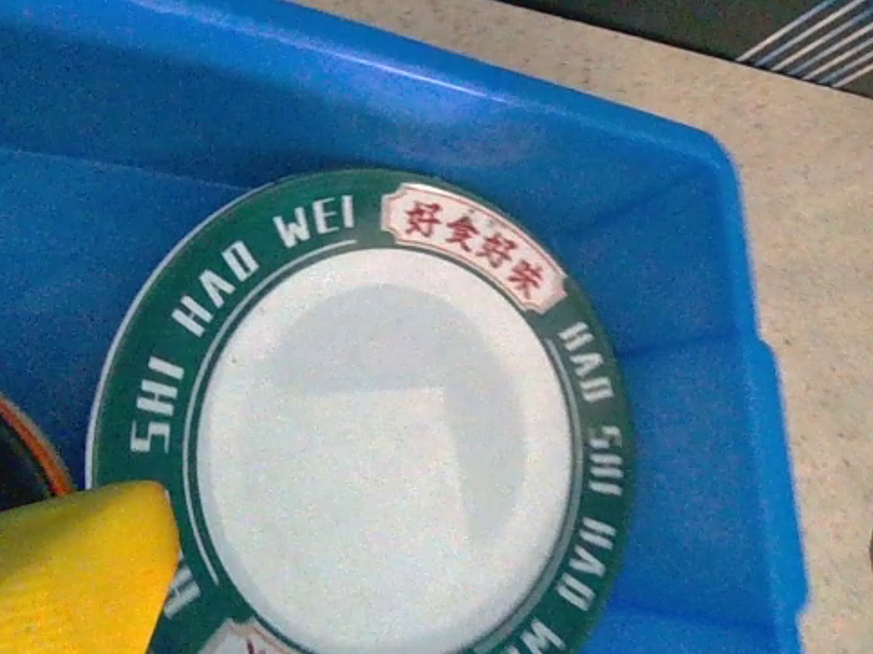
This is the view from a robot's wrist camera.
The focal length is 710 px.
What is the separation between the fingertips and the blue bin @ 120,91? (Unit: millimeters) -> ~164 mm.
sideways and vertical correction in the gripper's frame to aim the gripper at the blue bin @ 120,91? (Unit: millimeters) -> Left by 109 mm, then up by 30 mm.
